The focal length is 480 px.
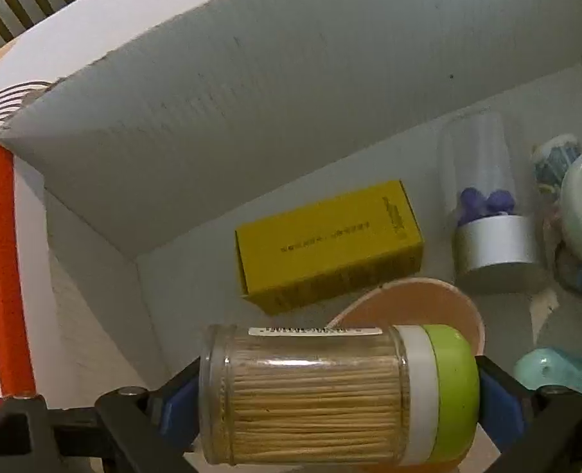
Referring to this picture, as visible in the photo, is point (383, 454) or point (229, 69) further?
point (229, 69)

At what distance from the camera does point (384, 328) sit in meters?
0.135

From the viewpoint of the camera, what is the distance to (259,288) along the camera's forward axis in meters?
0.180

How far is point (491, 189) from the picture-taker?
0.593 feet

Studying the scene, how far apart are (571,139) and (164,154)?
173mm

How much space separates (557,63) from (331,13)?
143 millimetres

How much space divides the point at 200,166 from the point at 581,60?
213 mm

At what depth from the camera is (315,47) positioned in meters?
0.171

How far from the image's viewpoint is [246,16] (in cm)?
15.2

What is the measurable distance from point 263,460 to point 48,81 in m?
0.316

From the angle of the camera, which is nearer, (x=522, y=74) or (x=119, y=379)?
(x=119, y=379)

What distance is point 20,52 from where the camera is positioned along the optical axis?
35.2 centimetres

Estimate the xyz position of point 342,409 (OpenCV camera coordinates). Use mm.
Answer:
(13, 45, 119)

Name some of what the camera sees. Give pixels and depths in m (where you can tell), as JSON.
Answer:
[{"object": "pink bowl", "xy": [412, 303], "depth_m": 0.174}, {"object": "yellow carton", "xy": [329, 245], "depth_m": 0.181}, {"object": "open grey cardboard box", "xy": [348, 33], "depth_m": 0.171}, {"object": "silver cap", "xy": [489, 220], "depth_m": 0.166}, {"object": "clear toothpick jar", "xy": [322, 393]}]

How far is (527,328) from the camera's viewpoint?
0.179 metres

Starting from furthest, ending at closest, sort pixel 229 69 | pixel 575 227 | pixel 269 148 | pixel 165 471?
pixel 269 148
pixel 229 69
pixel 575 227
pixel 165 471

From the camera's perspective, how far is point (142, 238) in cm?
22.2

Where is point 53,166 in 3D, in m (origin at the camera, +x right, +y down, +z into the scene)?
(-0.090, -0.027, 0.165)
